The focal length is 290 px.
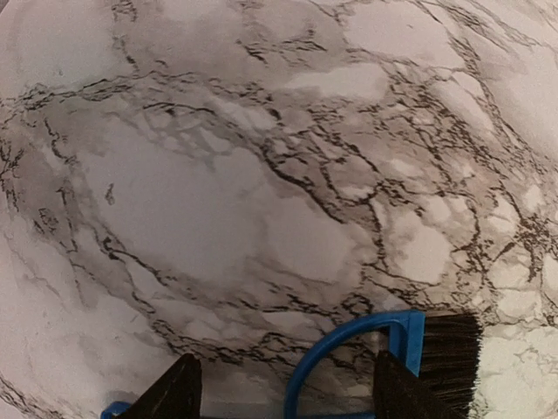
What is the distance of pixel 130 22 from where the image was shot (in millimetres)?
106

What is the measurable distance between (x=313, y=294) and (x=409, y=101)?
0.084 meters

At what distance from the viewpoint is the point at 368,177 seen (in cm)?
10.3

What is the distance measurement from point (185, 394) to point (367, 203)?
8.9 centimetres

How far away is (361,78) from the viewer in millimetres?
106

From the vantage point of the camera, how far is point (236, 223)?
0.329 feet

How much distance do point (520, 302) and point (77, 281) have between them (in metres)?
0.193

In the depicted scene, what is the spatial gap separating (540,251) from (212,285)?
14.7cm

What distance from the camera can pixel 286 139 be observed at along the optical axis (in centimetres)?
10.3

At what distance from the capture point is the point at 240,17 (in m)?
0.107

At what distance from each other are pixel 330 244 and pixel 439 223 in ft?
0.146

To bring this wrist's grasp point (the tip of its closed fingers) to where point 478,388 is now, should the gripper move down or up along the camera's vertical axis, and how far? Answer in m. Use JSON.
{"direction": "down", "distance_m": 0.025}

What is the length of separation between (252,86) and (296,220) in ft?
0.174

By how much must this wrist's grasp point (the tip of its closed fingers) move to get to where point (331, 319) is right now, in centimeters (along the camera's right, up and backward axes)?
(1.6, 1.7, -0.6)

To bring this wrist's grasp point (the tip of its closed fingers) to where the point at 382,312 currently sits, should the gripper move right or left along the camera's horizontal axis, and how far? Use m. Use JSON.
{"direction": "right", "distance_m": 0.035}

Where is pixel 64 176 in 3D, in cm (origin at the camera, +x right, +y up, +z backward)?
(-9.3, 1.6, -10.0)

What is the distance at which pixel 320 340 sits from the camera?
98 millimetres

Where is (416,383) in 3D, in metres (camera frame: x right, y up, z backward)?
(0.037, -0.047, -0.067)

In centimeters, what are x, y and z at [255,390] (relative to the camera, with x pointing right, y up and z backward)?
(-1.1, -6.5, -9.6)

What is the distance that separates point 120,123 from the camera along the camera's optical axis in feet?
0.335

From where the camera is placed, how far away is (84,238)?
0.323 feet

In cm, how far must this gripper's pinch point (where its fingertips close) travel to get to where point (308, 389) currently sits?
1.4
